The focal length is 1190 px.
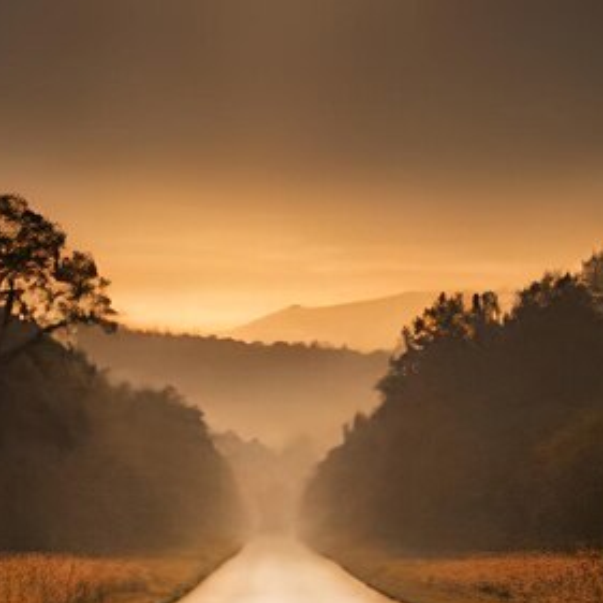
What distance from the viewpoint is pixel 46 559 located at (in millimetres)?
38738

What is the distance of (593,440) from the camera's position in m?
60.5

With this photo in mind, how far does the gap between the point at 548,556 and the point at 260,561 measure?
2698 cm

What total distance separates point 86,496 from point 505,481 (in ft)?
85.4

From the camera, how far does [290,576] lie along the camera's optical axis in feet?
156

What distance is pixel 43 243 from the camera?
53.2m

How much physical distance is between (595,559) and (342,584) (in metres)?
10.9

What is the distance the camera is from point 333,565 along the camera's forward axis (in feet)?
202

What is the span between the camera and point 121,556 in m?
62.6

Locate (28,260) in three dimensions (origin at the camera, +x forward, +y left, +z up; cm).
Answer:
(5290, 1208, 176)

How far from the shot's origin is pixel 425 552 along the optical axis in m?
69.5

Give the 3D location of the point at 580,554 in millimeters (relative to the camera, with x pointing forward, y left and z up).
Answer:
(39252, -9296, -8439)

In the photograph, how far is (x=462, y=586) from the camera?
1426 inches

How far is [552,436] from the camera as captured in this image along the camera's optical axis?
71549 mm

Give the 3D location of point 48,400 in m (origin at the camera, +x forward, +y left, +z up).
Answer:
(58.39, 12.53, -4.89)
